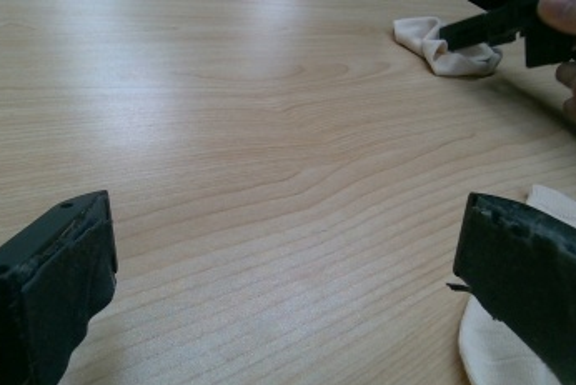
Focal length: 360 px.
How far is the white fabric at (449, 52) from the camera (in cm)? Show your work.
Actual span ≈ 10.4 cm
Opposite edges: (392, 23), (490, 74)
Span in pixels = √((490 - 392)² + (74 - 23)²) = 110 px
Distance from the camera = focal length × actual span / span in pixels = 360 × 10.4 / 110 = 34.0 cm
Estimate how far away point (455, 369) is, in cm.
12.7
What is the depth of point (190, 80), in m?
0.214
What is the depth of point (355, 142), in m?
0.211
